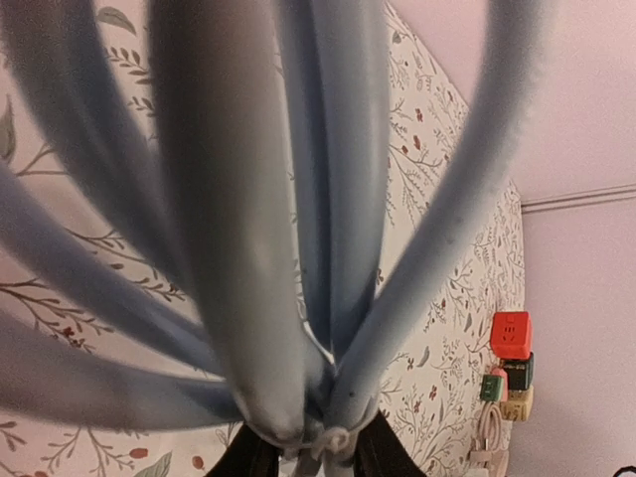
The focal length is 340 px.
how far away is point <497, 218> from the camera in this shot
22 inches
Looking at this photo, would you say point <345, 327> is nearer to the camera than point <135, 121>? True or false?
true
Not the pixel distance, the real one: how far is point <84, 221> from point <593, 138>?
30 inches
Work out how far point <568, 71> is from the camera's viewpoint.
14 inches
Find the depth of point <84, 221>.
4 inches
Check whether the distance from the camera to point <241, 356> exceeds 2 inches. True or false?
true
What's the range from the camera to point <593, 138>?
19 inches
